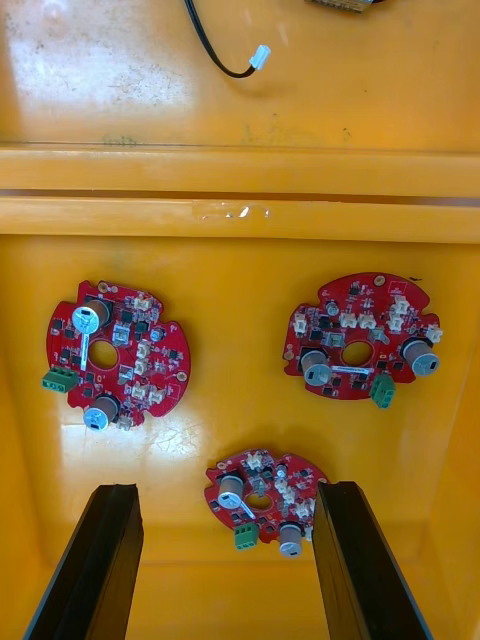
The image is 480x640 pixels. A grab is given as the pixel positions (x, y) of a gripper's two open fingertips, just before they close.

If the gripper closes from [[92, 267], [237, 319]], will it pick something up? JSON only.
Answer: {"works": false, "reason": "slips"}

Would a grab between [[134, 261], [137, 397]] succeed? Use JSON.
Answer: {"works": false, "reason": "finger_hits_object"}

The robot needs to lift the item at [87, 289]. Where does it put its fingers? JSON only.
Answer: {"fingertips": [[64, 397], [97, 269]]}

